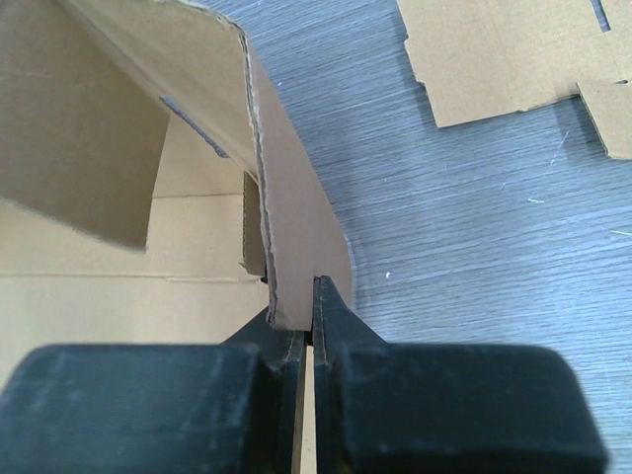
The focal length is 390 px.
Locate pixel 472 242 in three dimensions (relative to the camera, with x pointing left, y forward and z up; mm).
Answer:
(-92, 229, -3)

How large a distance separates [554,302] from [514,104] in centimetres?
11.5

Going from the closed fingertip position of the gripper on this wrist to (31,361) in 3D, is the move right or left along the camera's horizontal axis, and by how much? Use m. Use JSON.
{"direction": "left", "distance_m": 0.023}

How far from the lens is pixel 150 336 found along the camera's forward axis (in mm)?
288

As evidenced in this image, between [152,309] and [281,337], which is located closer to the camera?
[281,337]

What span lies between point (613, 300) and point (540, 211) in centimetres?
6.0

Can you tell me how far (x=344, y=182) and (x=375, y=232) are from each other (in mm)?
39

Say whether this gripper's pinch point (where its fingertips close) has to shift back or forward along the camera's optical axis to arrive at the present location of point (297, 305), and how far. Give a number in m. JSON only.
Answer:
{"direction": "back", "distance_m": 0.045}

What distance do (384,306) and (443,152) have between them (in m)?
0.102

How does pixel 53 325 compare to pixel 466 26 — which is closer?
pixel 466 26

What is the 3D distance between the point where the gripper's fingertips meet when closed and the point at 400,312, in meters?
0.110

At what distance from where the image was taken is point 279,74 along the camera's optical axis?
0.892ft

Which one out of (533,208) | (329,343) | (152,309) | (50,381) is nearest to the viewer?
(50,381)

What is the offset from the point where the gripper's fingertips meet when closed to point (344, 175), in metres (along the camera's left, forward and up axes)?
(-0.020, 0.106, 0.058)

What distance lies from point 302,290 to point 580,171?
7.54 inches

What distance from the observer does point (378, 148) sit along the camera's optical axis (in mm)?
249

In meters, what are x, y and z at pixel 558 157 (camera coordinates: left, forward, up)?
(-0.137, 0.217, 0.045)

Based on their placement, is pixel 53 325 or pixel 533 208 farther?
pixel 53 325

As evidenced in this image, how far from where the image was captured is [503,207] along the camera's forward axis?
0.739ft

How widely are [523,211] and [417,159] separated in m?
0.069

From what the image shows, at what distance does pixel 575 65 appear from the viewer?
0.703 ft

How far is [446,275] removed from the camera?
233 millimetres

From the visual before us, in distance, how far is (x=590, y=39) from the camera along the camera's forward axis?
0.700ft

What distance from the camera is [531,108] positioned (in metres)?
0.219

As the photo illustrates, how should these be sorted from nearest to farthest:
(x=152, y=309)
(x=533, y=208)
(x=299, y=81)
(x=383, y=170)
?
(x=533, y=208), (x=383, y=170), (x=299, y=81), (x=152, y=309)

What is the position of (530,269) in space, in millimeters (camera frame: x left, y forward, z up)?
(-122, 219, -19)

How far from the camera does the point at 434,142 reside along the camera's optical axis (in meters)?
0.239
